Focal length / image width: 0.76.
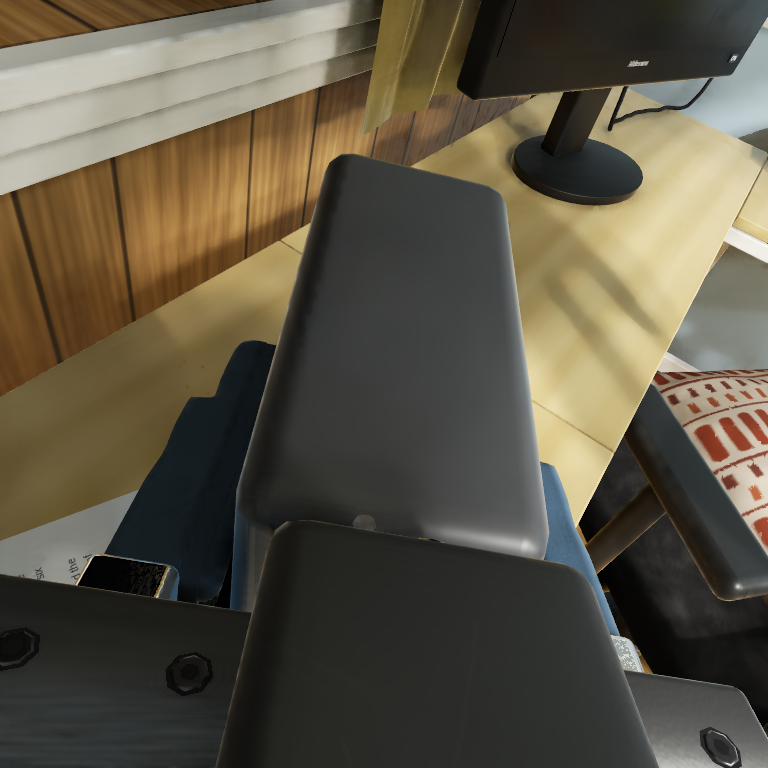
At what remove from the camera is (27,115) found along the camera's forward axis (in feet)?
1.207

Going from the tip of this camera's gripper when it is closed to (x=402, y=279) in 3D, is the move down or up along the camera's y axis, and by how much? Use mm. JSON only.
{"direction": "up", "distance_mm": 26}

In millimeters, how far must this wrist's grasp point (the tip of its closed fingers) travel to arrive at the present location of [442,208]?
56

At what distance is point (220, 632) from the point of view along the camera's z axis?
6.7 cm

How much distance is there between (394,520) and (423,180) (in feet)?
0.288

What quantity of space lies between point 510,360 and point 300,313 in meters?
0.037

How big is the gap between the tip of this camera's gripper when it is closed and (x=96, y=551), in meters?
0.235

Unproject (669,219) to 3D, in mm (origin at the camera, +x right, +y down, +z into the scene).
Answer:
(348, -200, 723)

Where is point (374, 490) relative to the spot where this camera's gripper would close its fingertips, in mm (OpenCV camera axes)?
(3, 7, -79)

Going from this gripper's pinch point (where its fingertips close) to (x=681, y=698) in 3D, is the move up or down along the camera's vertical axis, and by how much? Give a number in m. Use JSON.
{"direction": "down", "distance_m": 0.032}

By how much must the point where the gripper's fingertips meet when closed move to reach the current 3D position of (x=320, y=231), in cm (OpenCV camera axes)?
(-0.8, -3.7, -4.1)

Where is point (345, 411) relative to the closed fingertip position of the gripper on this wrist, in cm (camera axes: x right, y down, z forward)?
(-0.2, -0.3, -7.1)

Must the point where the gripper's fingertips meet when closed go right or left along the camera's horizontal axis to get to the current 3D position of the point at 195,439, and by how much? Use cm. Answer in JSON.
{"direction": "left", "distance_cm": 3.1}

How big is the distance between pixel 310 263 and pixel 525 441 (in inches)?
2.00

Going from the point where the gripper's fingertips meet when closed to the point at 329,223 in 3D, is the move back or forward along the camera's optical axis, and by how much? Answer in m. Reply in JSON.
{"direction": "back", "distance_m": 0.040}

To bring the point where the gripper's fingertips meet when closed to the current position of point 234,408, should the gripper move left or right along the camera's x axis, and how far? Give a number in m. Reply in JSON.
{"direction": "left", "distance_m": 0.026}

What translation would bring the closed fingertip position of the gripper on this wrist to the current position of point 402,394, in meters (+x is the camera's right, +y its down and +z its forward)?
(0.007, -0.005, -0.066)

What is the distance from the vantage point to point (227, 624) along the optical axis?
0.068 meters

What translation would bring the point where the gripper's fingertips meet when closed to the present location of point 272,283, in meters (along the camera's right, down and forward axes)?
(-0.088, -0.090, 0.333)

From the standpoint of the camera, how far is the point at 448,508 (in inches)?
3.15
